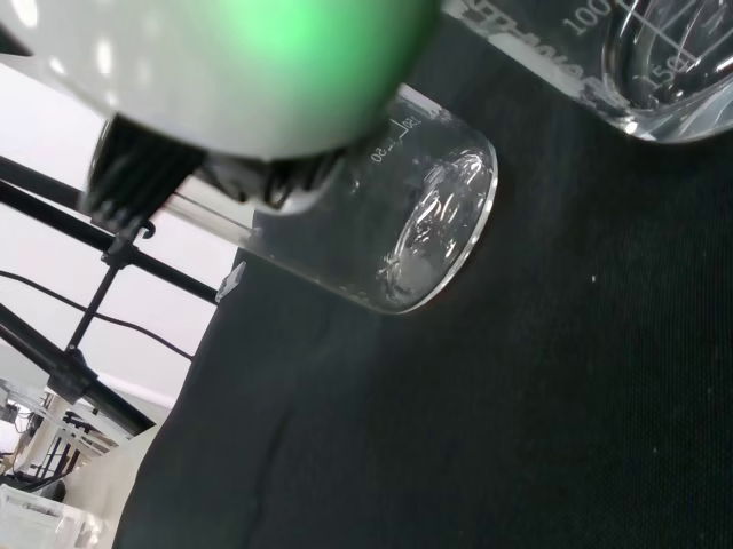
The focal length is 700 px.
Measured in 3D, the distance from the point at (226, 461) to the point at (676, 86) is 24 centimeters.
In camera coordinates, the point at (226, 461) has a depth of 30 centimeters.
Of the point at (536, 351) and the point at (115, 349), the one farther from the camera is the point at (115, 349).
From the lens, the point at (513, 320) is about 16 centimeters away.
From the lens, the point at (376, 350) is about 21 centimeters away.
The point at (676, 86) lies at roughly 13 centimeters from the camera.
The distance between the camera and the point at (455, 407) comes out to 16 centimeters.
